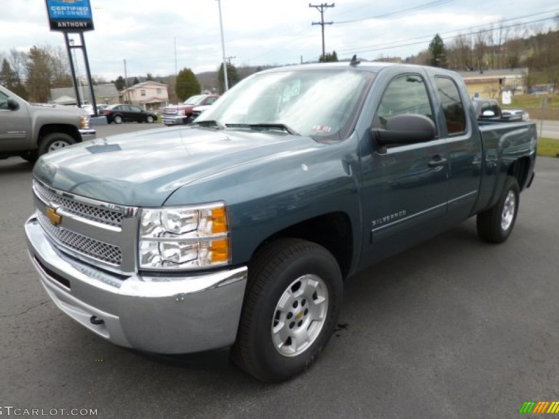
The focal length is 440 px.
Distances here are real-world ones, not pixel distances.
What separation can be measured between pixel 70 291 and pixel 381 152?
2.02 m

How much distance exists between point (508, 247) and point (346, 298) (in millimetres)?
2377

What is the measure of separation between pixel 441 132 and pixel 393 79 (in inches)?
26.2

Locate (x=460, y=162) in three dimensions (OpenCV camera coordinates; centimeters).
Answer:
(153, -40, 372)

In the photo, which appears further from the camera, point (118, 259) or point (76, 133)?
point (76, 133)

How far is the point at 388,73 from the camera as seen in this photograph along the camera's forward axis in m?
3.22

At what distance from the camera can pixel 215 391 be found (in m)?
2.47

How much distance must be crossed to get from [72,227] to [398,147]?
2.14 meters

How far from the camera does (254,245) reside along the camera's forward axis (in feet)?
7.08

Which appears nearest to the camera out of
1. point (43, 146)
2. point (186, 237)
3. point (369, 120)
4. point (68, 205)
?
point (186, 237)

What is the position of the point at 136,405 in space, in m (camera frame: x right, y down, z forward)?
(-0.76, 1.04, 2.35)

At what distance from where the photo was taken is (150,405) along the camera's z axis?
7.73 feet

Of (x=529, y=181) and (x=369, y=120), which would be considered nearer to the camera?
(x=369, y=120)

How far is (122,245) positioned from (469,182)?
306 centimetres

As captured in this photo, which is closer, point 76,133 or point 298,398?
point 298,398

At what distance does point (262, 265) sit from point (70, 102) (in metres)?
63.7

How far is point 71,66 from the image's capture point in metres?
23.4

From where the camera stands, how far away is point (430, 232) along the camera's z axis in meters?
3.62

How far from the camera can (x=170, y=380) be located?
2568 millimetres

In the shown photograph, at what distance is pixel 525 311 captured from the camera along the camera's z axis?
11.2ft

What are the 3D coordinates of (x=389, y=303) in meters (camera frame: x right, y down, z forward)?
(0.88, 0.75, 3.54)

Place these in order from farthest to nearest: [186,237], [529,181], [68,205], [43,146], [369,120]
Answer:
[43,146]
[529,181]
[369,120]
[68,205]
[186,237]

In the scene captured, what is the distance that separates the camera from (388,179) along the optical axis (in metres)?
2.94
